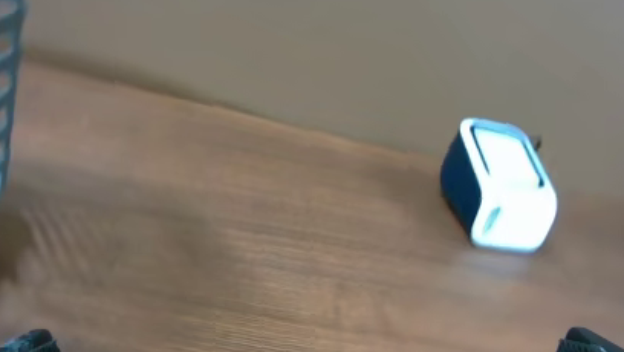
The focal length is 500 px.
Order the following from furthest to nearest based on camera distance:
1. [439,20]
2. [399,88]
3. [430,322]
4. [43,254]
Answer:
1. [399,88]
2. [439,20]
3. [430,322]
4. [43,254]

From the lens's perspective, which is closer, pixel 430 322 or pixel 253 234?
pixel 430 322

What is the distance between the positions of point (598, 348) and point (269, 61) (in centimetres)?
54.6

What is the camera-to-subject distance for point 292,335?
1.075 ft

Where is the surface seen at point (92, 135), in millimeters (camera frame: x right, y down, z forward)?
(-211, -39, 476)

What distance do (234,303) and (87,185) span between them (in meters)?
0.168

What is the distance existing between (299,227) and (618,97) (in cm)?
46.2

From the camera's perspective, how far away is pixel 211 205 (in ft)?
1.407

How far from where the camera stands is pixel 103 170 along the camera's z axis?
1.416 feet

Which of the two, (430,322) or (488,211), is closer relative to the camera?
(430,322)

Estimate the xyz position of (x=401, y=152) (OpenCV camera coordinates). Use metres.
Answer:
(0.115, -0.030, 0.640)

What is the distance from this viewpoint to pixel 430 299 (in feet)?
1.307

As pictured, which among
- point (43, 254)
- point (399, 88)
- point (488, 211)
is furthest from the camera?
point (399, 88)

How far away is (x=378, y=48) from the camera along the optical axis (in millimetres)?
586

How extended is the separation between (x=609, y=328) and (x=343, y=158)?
31.1 centimetres

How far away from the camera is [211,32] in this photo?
574mm

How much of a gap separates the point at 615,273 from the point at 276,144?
1.282ft

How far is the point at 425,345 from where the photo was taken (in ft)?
1.155

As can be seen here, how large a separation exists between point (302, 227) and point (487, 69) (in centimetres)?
32.5

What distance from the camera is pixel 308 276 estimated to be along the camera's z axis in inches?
15.13

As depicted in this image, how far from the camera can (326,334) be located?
0.337 meters

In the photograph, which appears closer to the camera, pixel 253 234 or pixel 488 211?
pixel 253 234

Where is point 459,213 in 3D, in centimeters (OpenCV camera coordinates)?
(15.4, 3.9, 51.8)
